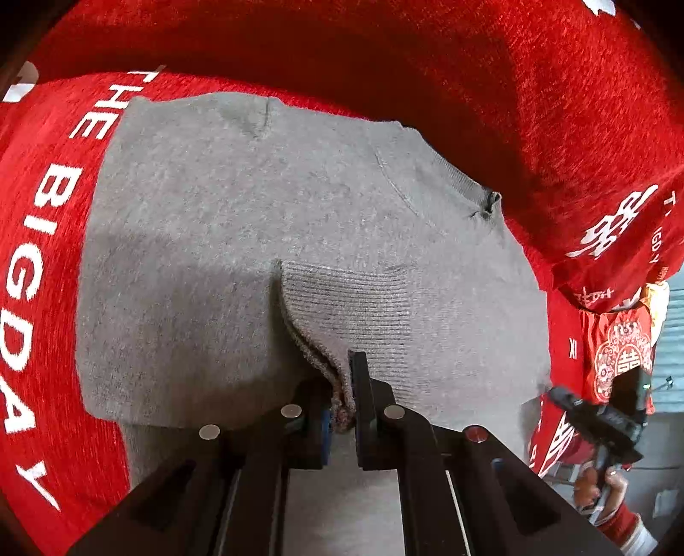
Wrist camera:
Q1. What distance is there between the ribbed cuff at (350,308) and the grey knitted sweater at (239,239)?
A1. 7.4cm

Q2. How much distance separates the camera from pixel (481,119)?
A2. 17.3cm

Q3. Tell me the distance from the viewpoint to the grey knitted sweater at (239,239).
A3. 13.3cm

Q4. Estimate how far from the lens pixel (359,85) is.
A4. 17.0cm

